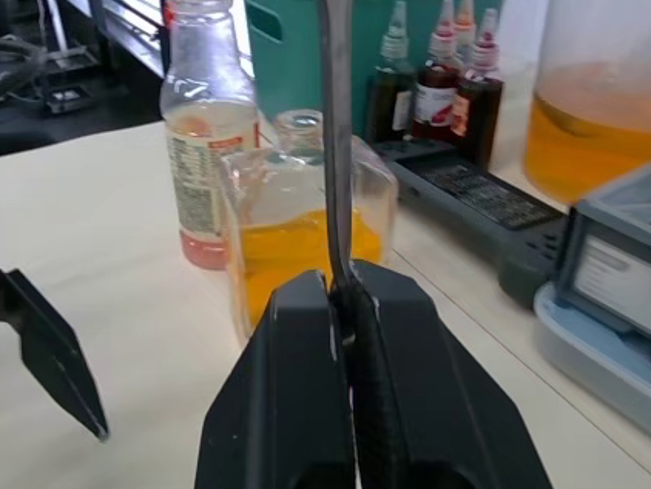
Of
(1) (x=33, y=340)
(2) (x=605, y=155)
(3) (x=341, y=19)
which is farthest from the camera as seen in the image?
(2) (x=605, y=155)

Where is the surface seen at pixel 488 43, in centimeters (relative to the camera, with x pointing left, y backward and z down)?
(-13.1, -50.0, -16.3)

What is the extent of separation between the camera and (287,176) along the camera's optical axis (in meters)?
0.318

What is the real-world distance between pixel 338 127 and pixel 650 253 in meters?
0.280

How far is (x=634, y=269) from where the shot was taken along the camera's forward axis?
325 millimetres

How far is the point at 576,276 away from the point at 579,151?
174 millimetres

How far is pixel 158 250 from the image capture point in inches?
17.88

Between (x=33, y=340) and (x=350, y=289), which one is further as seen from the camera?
(x=33, y=340)

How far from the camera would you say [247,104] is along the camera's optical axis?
1.282 feet

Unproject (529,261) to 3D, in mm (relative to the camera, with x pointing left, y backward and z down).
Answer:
(-128, -392, 11)

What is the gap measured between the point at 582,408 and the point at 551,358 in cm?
3.1

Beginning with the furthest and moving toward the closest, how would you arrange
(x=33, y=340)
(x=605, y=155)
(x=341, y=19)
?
(x=605, y=155), (x=33, y=340), (x=341, y=19)

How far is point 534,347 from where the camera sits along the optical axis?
379mm

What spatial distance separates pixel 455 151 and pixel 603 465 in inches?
11.54

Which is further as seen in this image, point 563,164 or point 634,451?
point 563,164

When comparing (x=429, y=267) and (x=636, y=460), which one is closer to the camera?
(x=636, y=460)

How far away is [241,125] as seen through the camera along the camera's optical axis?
15.33 inches

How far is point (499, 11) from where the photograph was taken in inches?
23.90

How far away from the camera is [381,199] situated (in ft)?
1.072

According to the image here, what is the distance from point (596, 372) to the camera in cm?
33.1

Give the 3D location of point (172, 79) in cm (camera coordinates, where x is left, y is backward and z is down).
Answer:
(10.0, -38.4, -10.7)

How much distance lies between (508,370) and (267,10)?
0.377 m

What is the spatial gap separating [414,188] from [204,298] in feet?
0.594
